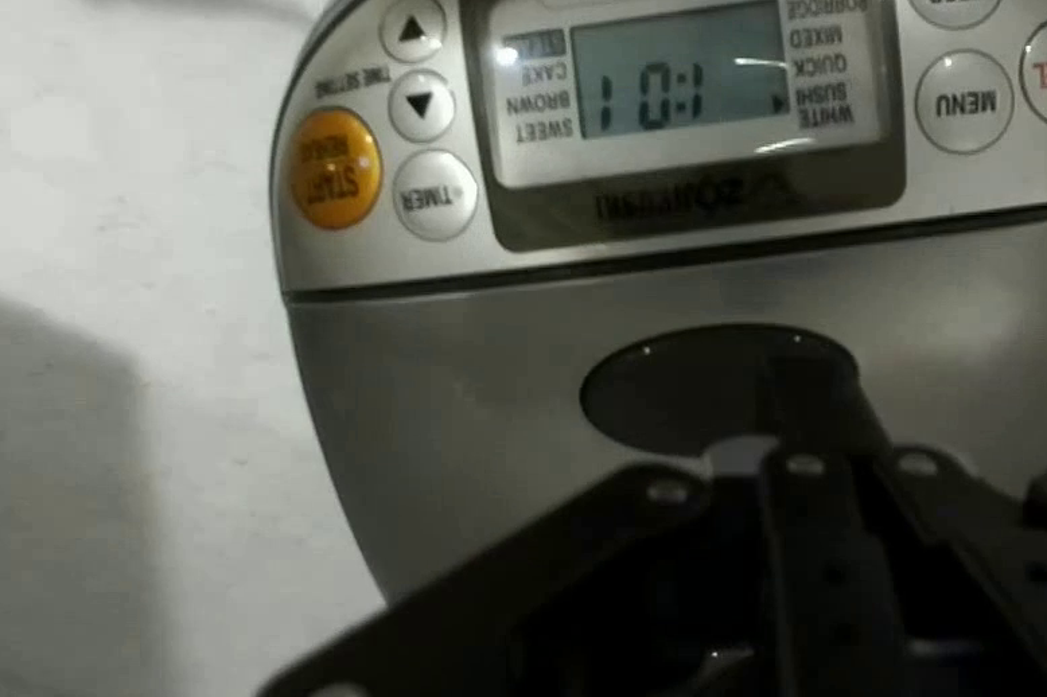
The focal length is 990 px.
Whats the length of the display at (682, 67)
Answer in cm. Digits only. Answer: 4.5
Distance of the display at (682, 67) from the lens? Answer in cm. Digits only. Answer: 21.2
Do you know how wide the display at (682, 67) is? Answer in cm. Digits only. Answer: 2.4
